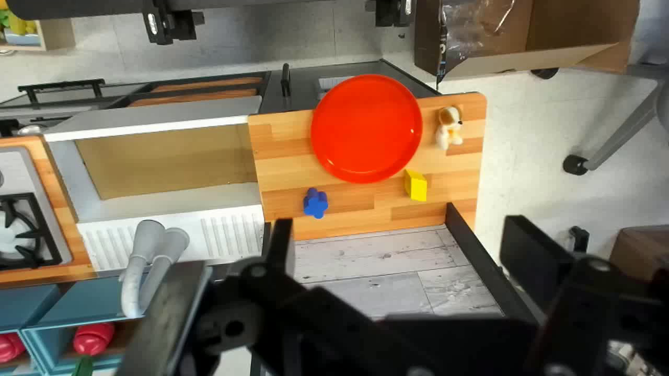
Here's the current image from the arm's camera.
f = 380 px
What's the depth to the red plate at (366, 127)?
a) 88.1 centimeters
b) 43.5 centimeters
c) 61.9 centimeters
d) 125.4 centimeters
c) 61.9 centimeters
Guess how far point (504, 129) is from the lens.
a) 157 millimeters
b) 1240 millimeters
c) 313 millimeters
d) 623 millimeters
b) 1240 millimeters
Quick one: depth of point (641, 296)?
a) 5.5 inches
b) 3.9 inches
b) 3.9 inches
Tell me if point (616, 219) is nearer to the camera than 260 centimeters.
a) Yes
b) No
a) Yes
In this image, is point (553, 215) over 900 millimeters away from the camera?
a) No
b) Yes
b) Yes
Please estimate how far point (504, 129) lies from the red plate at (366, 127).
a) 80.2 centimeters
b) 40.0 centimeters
a) 80.2 centimeters
